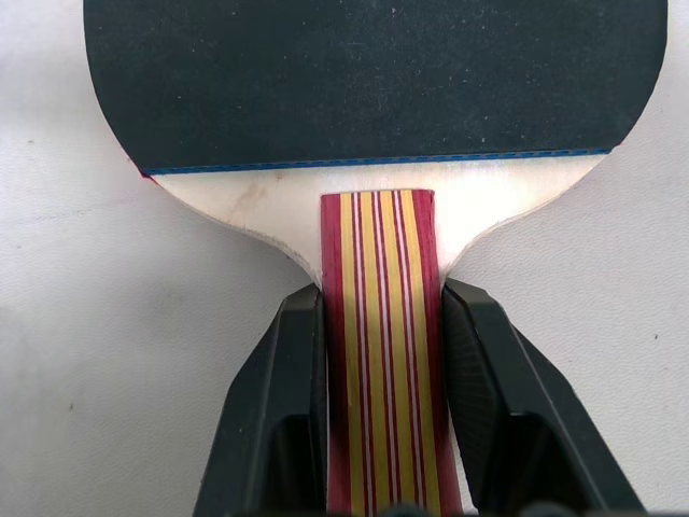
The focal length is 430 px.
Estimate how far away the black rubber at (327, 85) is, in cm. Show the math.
True size ≈ 12.7 cm
Opposite edges: (95, 85), (654, 85)
Size in pixels = 654 − 95 = 559 px
Distance from the camera = focal length × true size ÷ size in pixels = 430 × 12.7 ÷ 559 = 9.8 cm
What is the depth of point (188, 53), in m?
0.09
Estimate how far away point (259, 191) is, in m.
0.09
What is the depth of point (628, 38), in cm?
9.7
